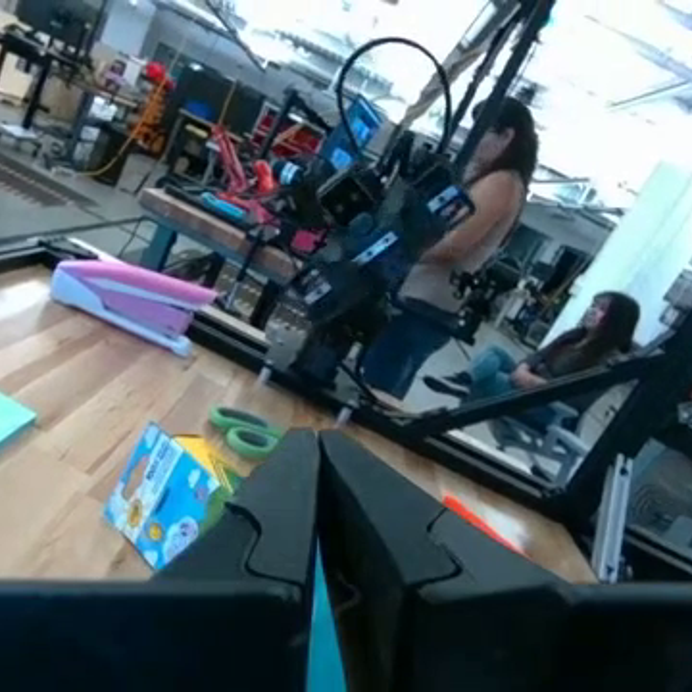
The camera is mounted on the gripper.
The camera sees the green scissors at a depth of 59.6 centimetres.
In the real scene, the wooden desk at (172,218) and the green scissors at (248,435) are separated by 140.1 centimetres, point to point.
